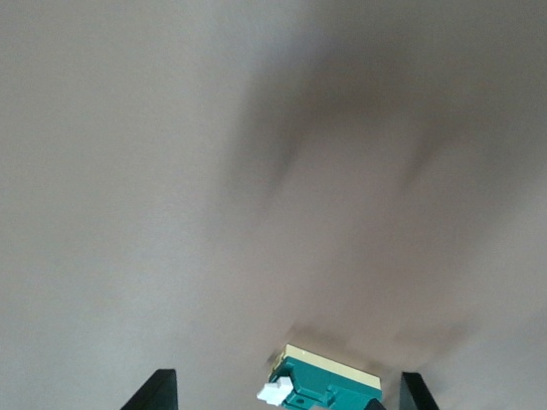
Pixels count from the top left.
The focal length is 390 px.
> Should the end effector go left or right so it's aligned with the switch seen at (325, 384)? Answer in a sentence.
The switch seen at (325, 384) lies to the gripper's right.
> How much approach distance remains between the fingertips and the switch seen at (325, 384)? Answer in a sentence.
The forward distance from the fingertips along the gripper's axis to the switch seen at (325, 384) is 22.3 cm.
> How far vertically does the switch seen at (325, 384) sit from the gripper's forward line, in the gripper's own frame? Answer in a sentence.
For the arm to point straight at the switch seen at (325, 384), its up/down shift in the gripper's own frame is 11.6 cm down.
